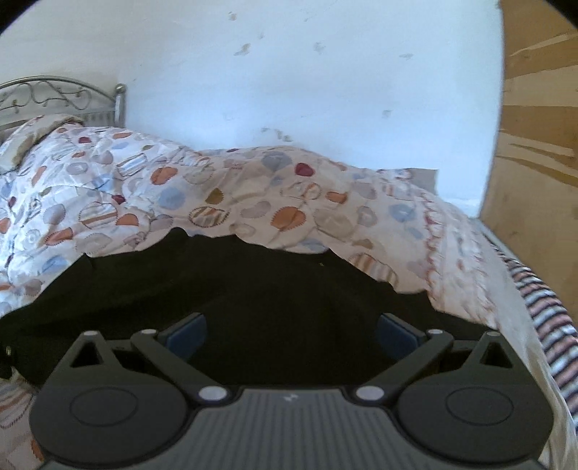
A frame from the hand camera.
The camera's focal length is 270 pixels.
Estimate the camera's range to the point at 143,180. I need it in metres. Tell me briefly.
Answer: In this image, the depth of the point at 143,180 is roughly 0.518 metres.
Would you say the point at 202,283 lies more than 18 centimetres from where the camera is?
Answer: yes
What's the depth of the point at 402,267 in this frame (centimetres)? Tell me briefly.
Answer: From where the picture was taken, the point at 402,267 is about 38.9 centimetres away.
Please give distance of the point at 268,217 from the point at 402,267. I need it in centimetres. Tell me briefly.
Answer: distance from the point at 268,217 to the point at 402,267 is roughly 23.4 centimetres
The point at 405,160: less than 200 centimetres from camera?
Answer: yes
